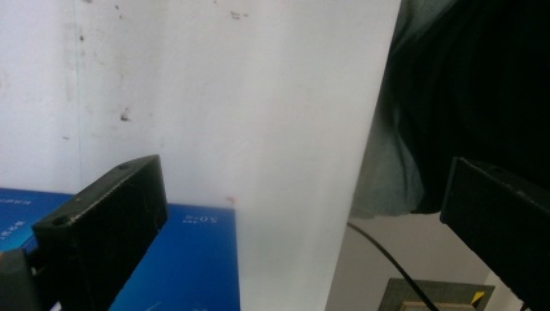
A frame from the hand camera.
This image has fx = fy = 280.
Point to the blue box, then give the depth in cm. Write 'NOT_FOUND' for anything that's not in the picture.
(188, 258), 22.0 cm
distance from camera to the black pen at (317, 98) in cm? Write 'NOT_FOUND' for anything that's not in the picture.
NOT_FOUND
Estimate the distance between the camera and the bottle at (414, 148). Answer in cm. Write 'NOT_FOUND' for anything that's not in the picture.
NOT_FOUND
Say whether point (366, 197) is located less than 22 cm from the camera that shot this. Write 1 for yes and 0 for no.
0
What's the camera's distance to point (245, 187) in cm?
31.2 cm
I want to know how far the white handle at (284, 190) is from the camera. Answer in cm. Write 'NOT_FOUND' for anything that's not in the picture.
NOT_FOUND
